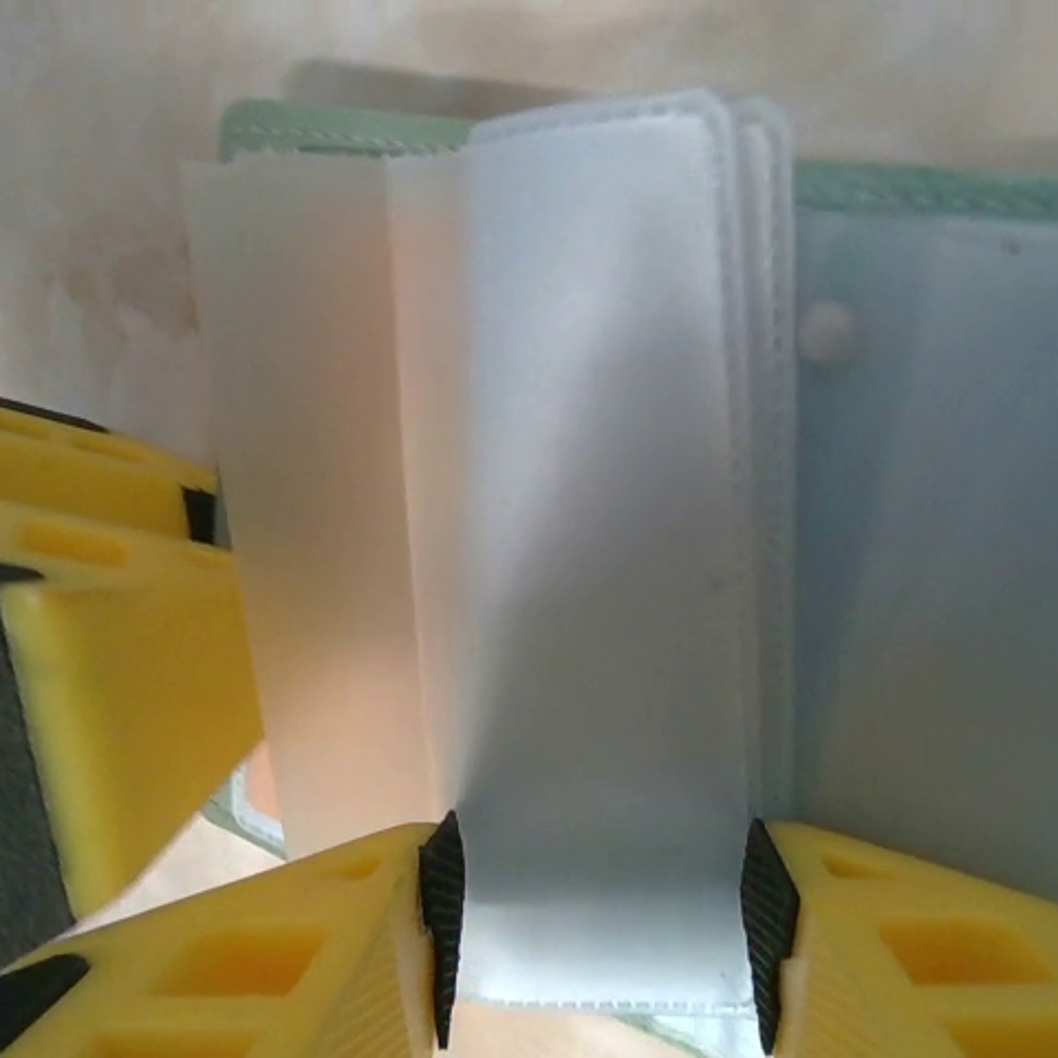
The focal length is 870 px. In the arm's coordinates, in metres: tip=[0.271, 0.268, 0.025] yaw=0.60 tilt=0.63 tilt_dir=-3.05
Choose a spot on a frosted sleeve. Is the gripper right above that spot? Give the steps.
Frosted sleeve: at (598, 486)
Where the gripper would land: (632, 841)
Gap right in the image ≈ -0.003 m
Gap up in the image ≈ 0.041 m
Image right, in the arm's axes = (cos(yaw), sin(yaw)) = (cos(0.60), sin(0.60)) = (0.825, 0.565)
Image up, in the arm's axes = (-sin(yaw), cos(yaw)) = (-0.565, 0.825)
Move = gap right × image right + gap up × image up = -0.003 × (0.825, 0.565) + 0.041 × (-0.565, 0.825) = (-0.026, 0.032) m
Target = tip + move = (0.271, 0.268) + (-0.026, 0.032) = (0.245, 0.300) m
Distance to move = √((-0.026)² + 0.032²) = 0.041 m
Lined up (within 0.02 m)? 0.041 ≥ 0.02, so no
